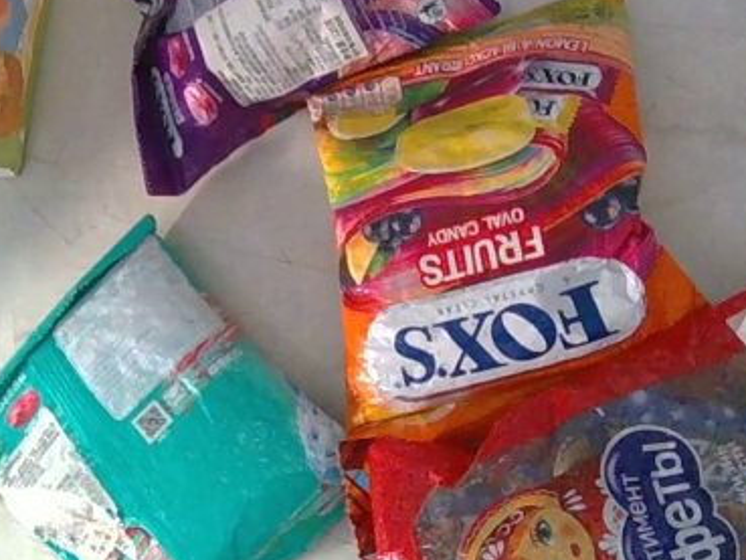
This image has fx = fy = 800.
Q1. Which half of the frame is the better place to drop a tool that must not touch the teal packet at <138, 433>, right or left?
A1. right

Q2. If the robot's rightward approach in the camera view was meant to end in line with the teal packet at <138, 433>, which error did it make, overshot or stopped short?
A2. overshot

